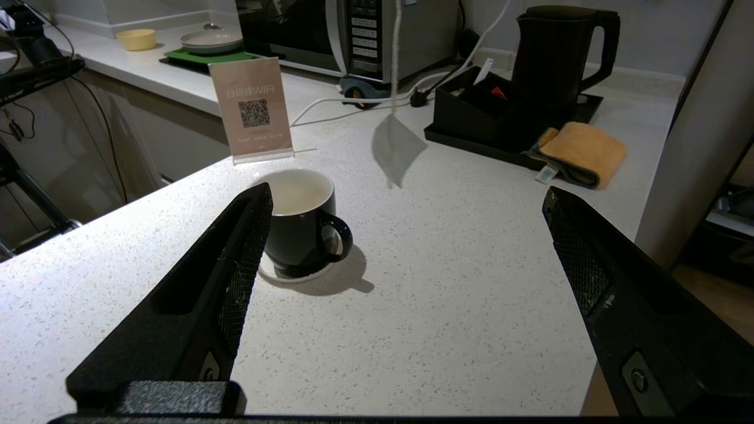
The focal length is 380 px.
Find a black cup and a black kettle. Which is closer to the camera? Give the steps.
Black cup: pixel (304, 225), depth ≈ 37.7 cm
Black kettle: pixel (556, 27), depth ≈ 65.0 cm
Comparison: 37.7 < 65.0
Closer to the camera: black cup
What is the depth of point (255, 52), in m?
1.033
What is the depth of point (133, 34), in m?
1.214
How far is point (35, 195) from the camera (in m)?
1.062
